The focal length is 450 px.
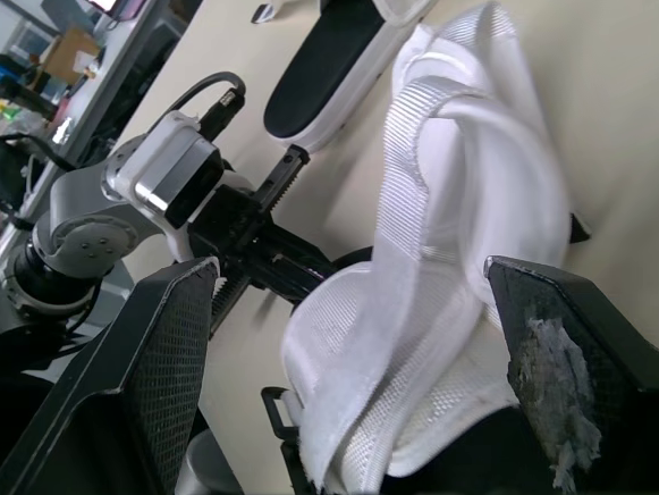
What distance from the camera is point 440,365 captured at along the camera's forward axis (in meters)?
0.14

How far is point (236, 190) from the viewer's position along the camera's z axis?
25.4 centimetres

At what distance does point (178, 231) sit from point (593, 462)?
0.717ft

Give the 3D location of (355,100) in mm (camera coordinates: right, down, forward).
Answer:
(19, -108, 324)

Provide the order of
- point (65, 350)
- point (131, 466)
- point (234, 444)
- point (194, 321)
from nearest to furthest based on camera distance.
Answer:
point (131, 466) → point (194, 321) → point (234, 444) → point (65, 350)

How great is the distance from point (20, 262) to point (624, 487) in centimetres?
37.7

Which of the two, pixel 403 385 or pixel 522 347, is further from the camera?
pixel 403 385

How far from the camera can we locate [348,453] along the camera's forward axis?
13.9 centimetres

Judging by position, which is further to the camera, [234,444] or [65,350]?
[65,350]

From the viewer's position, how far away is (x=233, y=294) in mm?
266

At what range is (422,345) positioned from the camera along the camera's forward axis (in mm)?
141

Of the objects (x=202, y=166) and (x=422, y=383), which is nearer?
(x=422, y=383)

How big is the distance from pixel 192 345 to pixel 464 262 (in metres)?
0.10

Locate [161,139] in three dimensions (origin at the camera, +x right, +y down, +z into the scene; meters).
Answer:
(-0.079, -0.051, 0.204)

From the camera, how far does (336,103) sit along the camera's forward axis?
12.64 inches

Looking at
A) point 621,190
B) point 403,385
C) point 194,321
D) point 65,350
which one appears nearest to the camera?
point 194,321

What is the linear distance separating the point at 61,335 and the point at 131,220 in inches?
5.76

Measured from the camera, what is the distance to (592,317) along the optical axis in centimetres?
6.8

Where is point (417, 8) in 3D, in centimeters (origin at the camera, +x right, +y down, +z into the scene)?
(6.3, -17.0, 31.3)

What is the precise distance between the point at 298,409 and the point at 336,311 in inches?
1.88

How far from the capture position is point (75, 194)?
0.30 meters

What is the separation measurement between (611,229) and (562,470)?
13.6 centimetres

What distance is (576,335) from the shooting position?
0.07 metres
